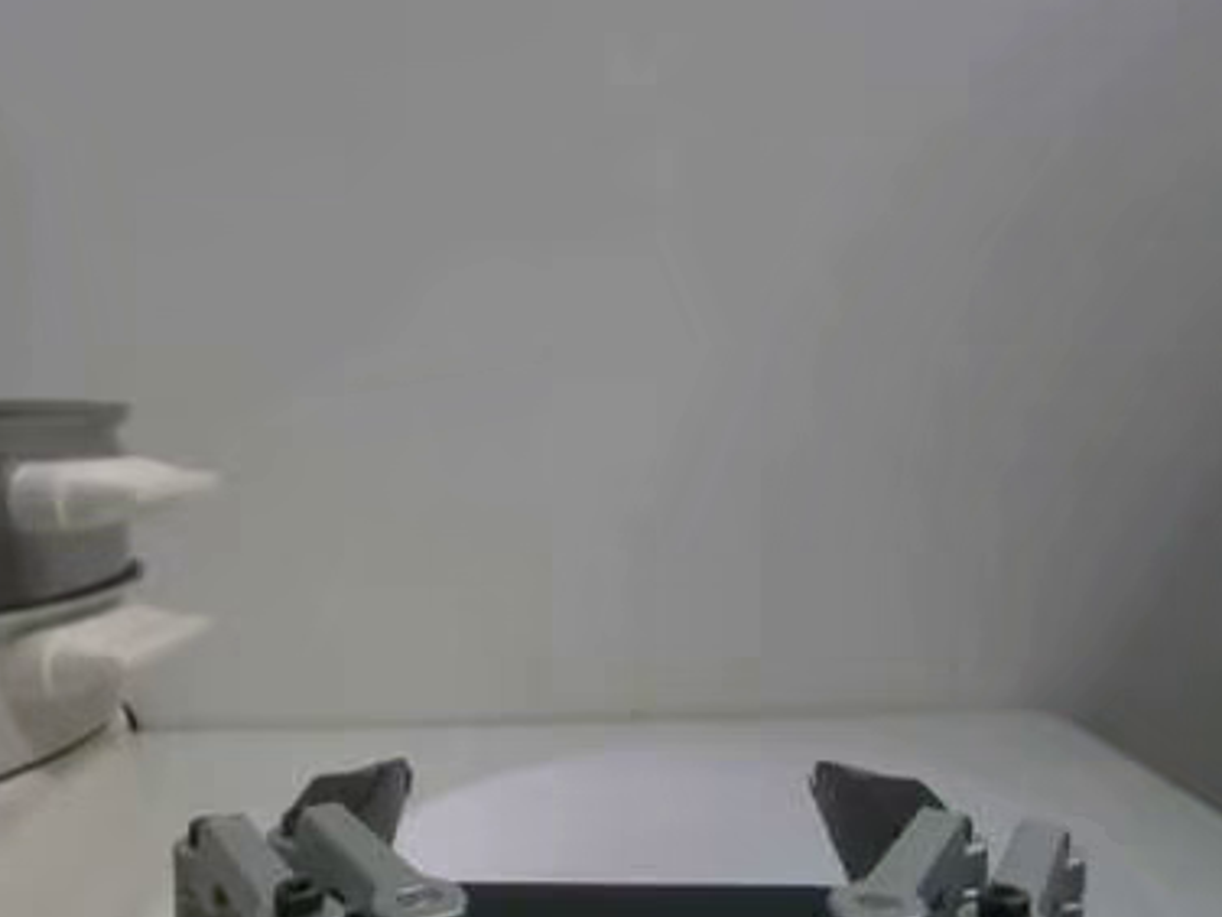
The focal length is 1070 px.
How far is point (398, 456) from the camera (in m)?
0.73
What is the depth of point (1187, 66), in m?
0.71
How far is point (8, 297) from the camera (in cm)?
71.6
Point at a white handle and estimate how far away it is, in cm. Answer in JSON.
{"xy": [73, 495], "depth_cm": 36.5}
